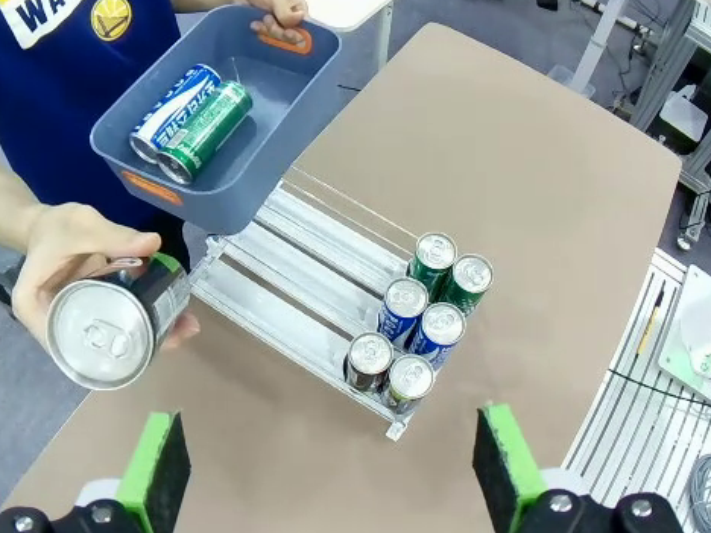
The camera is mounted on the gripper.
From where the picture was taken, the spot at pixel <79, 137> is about 26.4 in away.
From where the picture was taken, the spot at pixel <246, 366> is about 28.8 in away.
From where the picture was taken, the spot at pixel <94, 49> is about 23.7 in away.
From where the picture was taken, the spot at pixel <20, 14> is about 19.4 in away.
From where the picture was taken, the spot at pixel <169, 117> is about 21.5 in away.
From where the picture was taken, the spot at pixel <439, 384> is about 28.9 in away.
